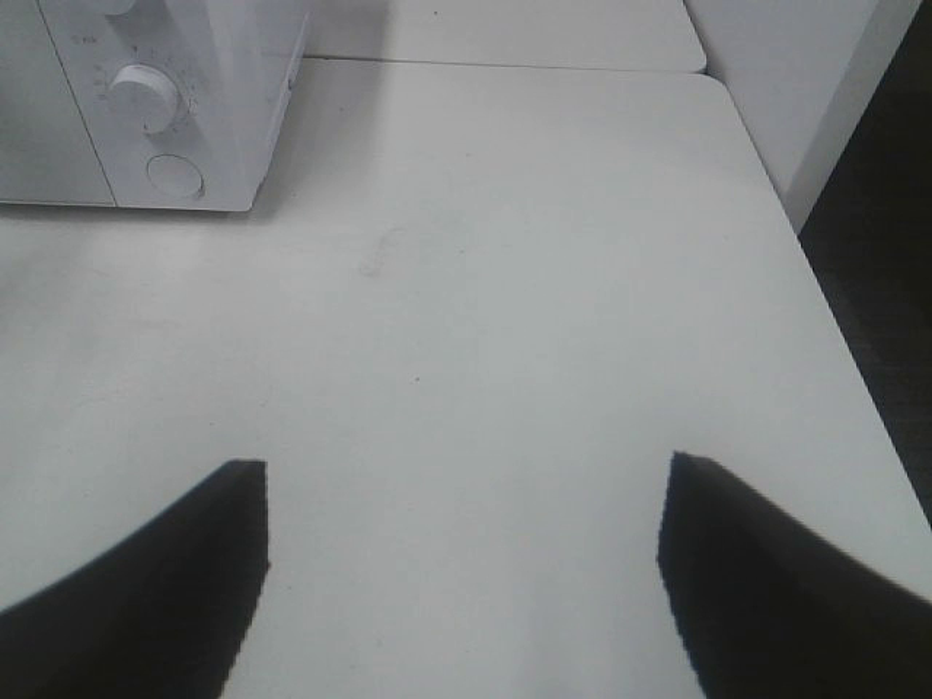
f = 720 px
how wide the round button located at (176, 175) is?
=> About 4 cm.
